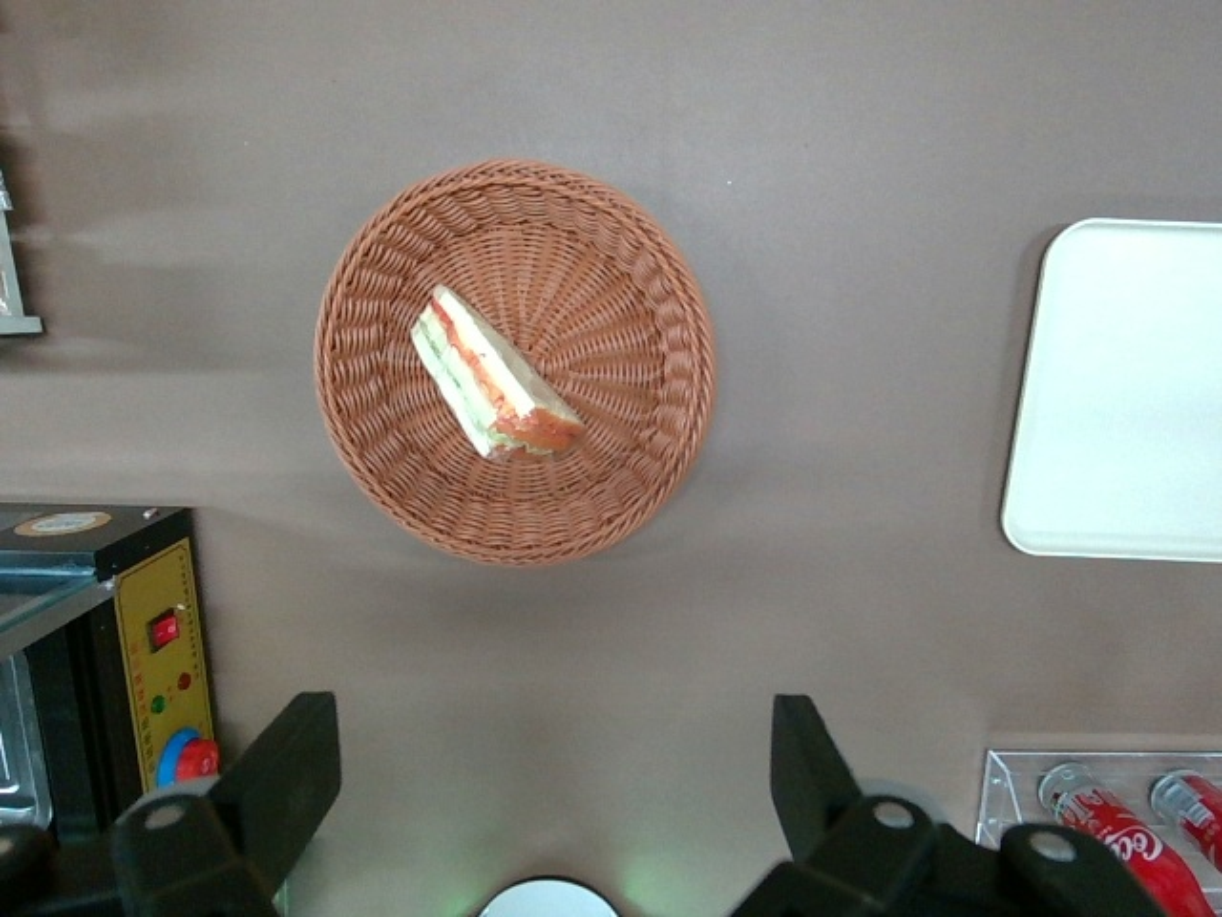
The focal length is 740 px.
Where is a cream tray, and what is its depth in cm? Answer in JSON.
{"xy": [1129, 402], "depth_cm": 58.3}
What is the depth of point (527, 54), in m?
0.540
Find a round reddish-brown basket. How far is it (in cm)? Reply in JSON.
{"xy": [623, 325], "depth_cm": 56.9}
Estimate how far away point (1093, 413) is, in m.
0.585
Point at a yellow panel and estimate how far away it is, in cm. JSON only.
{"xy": [151, 650], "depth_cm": 56.6}
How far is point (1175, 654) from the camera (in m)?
0.637
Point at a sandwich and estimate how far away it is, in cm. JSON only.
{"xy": [491, 377], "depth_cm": 49.0}
